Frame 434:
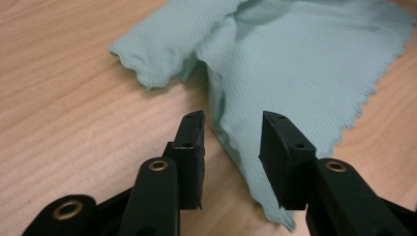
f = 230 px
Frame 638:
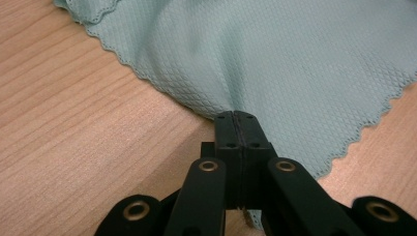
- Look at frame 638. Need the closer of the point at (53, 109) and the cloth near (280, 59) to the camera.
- the point at (53, 109)
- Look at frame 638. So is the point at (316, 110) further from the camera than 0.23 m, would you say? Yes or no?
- no
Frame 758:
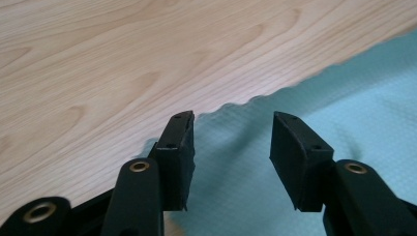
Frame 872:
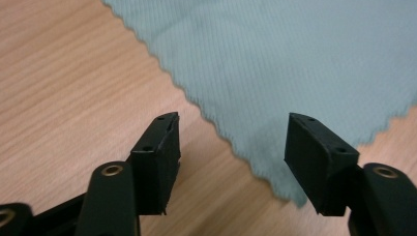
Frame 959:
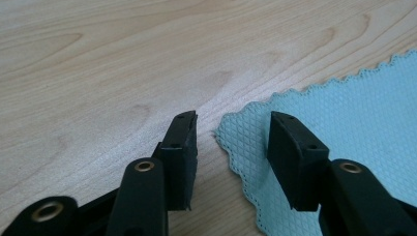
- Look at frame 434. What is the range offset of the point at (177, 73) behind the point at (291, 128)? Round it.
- 0.07 m
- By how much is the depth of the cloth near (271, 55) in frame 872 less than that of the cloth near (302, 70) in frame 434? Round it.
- 0.03 m
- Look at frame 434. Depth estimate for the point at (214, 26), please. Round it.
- 0.17 m
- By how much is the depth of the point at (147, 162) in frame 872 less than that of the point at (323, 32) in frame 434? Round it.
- 0.12 m
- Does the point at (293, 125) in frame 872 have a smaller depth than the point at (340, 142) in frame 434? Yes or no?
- yes
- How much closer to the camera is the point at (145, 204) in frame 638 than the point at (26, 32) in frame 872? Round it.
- 0.09 m
